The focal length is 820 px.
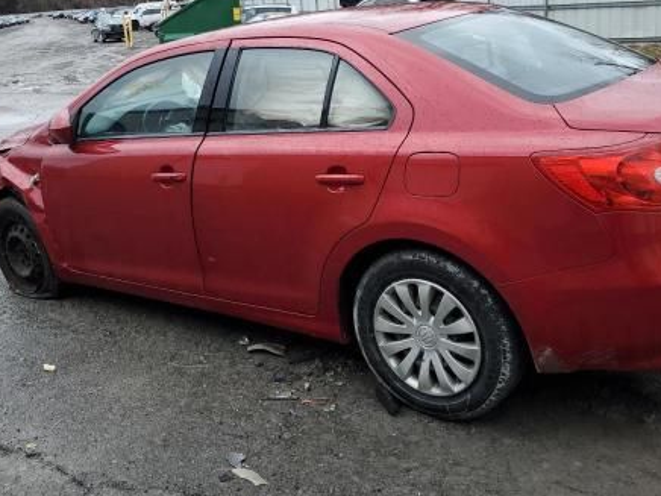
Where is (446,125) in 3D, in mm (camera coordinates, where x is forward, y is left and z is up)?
(3002, -429, 454)

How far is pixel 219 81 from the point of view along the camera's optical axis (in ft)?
12.5

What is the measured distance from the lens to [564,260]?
2.77 m

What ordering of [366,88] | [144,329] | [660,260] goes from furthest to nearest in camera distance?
[144,329] → [366,88] → [660,260]

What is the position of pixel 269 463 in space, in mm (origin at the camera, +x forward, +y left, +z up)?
(3171, 231, -814)

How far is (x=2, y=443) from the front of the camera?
139 inches

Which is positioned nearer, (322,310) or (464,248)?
(464,248)

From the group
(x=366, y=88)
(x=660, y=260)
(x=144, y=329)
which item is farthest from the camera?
(x=144, y=329)

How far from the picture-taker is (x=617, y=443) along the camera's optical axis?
10.1ft

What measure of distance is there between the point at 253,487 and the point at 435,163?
1.35 metres

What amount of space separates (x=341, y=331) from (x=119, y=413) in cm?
104

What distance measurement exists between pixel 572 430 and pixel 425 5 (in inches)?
83.0

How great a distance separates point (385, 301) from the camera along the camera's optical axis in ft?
10.7

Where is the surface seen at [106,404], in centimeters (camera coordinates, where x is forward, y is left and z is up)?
(376, 100, -70)

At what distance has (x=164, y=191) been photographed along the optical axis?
12.9ft

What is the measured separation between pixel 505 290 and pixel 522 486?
0.68 meters

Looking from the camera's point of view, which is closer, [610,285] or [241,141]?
[610,285]

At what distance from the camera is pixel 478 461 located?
3.05 metres

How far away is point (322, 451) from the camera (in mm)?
3218

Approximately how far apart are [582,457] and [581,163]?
1.10 metres

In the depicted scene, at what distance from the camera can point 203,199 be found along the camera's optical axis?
377cm

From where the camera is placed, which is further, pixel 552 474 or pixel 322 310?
pixel 322 310

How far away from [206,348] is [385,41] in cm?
185
